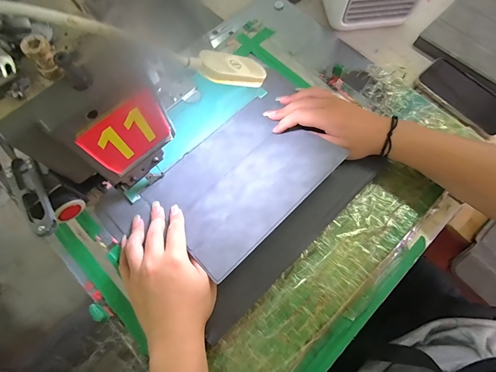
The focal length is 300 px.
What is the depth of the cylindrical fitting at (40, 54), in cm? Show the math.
Edges: (26, 35), (60, 76)
Physical size: about 3.6 cm
Size in the image = sqrt((60 - 26)^2 + (76 - 35)^2) = 53 px
Distance from the camera = focal length * physical size / size in the image = 300 * 3.6 / 53 = 20.4 cm
